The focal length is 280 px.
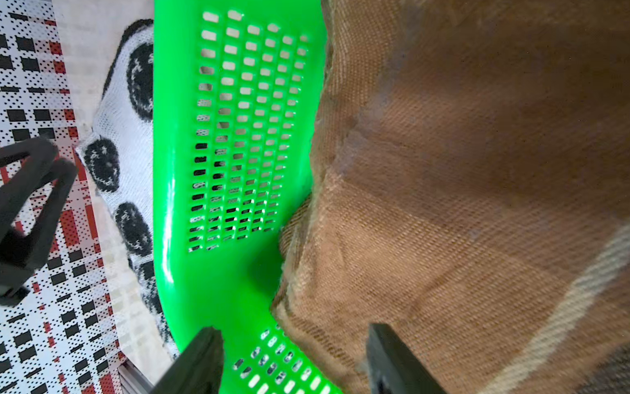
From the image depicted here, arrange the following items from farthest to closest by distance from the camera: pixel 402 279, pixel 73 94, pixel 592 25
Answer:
pixel 73 94 > pixel 402 279 > pixel 592 25

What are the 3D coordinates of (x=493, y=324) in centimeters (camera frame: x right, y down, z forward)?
(7.3, 4.9, 12.3)

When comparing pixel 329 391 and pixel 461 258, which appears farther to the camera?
pixel 329 391

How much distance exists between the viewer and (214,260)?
181mm

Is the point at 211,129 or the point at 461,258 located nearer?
the point at 461,258

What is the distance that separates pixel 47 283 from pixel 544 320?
27.84 inches

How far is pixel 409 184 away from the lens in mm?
130

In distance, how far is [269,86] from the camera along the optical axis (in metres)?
0.16

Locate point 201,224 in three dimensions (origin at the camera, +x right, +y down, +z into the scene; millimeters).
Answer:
(-71, 16, 166)

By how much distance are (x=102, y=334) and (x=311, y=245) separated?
67.9 centimetres

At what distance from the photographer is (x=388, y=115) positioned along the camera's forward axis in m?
0.13

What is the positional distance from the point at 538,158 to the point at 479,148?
0.02 metres

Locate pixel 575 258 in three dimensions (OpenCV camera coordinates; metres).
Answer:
(0.092, 0.020, 0.109)

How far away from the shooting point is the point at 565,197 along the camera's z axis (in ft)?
0.35

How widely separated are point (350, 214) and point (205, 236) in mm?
94

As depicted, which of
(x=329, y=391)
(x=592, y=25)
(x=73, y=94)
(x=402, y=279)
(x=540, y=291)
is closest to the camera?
(x=592, y=25)

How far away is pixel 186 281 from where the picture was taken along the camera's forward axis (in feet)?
0.57

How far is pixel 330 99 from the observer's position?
14.8 centimetres

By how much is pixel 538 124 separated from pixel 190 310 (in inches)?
7.77

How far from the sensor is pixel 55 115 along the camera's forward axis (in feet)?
1.54

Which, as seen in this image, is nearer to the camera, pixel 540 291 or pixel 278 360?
pixel 540 291

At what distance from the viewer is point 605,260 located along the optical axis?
0.10m

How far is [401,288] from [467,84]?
0.09 metres
